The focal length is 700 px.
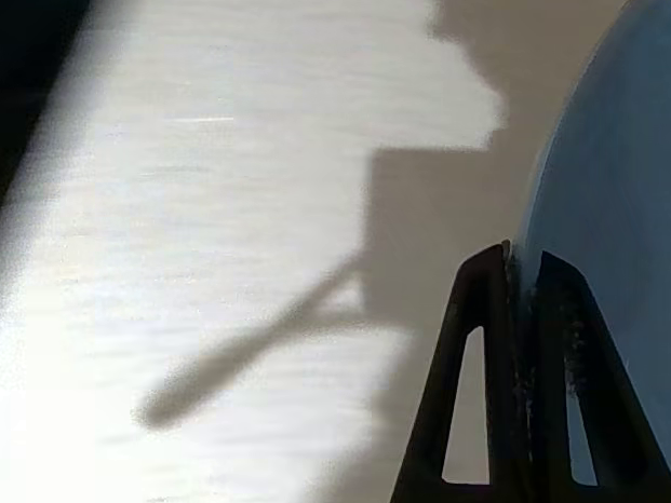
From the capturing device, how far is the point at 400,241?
0.263 metres

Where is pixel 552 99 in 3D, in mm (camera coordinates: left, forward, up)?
(-84, 265, 58)

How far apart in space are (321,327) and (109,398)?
80 millimetres

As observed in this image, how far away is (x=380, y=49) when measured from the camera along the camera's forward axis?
271 millimetres

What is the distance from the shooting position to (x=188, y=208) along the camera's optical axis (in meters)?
0.268

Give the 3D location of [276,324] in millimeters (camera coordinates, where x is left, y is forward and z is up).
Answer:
(21, 263, -27)

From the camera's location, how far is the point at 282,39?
27.3cm

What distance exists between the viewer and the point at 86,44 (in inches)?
10.82

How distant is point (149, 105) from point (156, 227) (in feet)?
0.146

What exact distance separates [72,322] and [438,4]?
0.179m

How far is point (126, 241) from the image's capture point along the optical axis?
26.9cm

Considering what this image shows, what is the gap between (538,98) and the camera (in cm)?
26.6

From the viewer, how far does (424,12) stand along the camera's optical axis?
272 millimetres

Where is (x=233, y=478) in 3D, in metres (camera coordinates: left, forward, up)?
(0.036, 0.260, -0.084)

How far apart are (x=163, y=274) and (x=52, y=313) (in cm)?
4.1

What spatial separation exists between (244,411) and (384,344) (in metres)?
0.056

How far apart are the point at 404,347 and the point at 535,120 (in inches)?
3.93

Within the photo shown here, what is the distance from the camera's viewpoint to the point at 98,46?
27.5 cm
